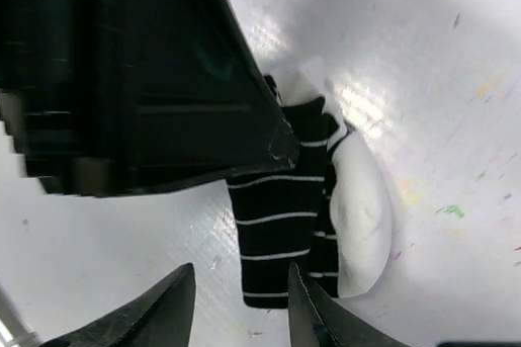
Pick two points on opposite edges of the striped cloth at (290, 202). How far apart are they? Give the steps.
Physical span ~ 4.2 cm
Edge pixels: (232, 200), (329, 204)
Span in the image = sqrt((329 - 232)**2 + (204 - 200)**2) = 97 px
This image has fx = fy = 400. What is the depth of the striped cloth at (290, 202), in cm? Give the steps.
Depth = focal length * physical span / span in the image = 400 * 4.2 / 97 = 17.3 cm
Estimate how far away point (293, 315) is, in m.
0.130
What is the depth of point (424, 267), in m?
0.171
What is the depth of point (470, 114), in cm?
16.4
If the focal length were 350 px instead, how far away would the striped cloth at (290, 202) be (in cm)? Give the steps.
Depth = focal length * physical span / span in the image = 350 * 4.2 / 97 = 15.2 cm
